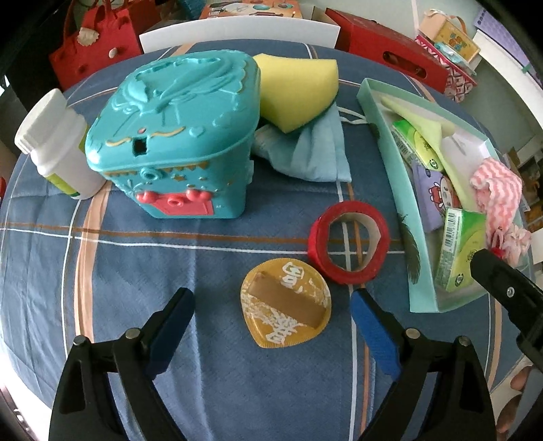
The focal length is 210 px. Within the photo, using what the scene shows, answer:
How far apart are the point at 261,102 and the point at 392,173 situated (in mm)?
115

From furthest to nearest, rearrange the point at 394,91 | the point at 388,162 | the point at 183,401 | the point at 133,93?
1. the point at 394,91
2. the point at 388,162
3. the point at 183,401
4. the point at 133,93

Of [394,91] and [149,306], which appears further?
[394,91]

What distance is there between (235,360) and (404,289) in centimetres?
12.8

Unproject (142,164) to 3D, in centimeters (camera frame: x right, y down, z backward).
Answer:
(-4.6, -2.5, -6.2)

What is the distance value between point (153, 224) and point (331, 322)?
0.451 feet

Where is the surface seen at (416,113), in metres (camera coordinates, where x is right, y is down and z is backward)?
(0.192, -0.157, -0.189)

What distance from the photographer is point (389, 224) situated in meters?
0.143

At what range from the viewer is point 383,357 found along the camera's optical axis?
6.7 cm

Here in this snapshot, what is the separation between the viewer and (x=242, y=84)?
2.65 inches

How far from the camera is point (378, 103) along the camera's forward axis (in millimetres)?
184

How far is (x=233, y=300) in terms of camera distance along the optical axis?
0.121 meters

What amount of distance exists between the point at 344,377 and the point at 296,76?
0.671ft

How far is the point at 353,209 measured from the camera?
128 millimetres

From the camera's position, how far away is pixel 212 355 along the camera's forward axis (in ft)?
0.355

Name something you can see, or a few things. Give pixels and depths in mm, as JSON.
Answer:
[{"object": "gold disc", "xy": [286, 312], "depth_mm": 105}, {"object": "bench", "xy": [203, 356], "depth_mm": 108}, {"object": "yellow sponge", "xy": [296, 88], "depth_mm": 110}]

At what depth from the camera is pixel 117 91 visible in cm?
6.6
